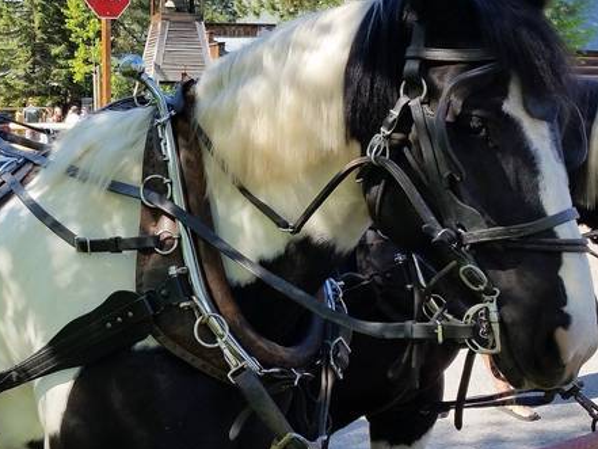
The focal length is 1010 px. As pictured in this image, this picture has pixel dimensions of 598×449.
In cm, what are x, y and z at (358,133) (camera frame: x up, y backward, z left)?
(20, -222, -13)

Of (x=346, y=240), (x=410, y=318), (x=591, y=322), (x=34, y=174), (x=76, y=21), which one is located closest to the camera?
(x=591, y=322)

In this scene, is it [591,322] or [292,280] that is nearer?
[591,322]

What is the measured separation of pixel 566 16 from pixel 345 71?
27985 millimetres

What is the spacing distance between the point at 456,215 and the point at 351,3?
24.7 inches

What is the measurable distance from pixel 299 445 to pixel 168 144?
77 centimetres

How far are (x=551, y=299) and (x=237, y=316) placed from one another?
2.35 feet

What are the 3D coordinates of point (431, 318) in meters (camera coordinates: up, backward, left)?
(-0.22, -2.44, -0.31)

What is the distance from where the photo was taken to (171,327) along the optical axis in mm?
2317

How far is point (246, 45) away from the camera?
246 centimetres

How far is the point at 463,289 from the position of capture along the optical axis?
211cm

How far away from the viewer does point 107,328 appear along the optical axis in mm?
2318

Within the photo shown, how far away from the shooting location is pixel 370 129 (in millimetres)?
2202

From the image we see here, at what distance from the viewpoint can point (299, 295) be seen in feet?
7.57

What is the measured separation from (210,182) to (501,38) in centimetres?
78

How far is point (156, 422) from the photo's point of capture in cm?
230

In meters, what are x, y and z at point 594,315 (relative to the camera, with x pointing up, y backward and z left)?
(-0.18, -2.04, -0.58)

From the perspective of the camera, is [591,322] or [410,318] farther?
[410,318]

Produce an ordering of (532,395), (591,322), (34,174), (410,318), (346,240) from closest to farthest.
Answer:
(591,322), (346,240), (34,174), (410,318), (532,395)

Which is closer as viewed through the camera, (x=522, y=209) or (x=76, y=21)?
(x=522, y=209)

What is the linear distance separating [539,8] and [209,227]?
916 mm

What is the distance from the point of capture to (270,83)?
2.35m

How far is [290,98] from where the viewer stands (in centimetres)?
231
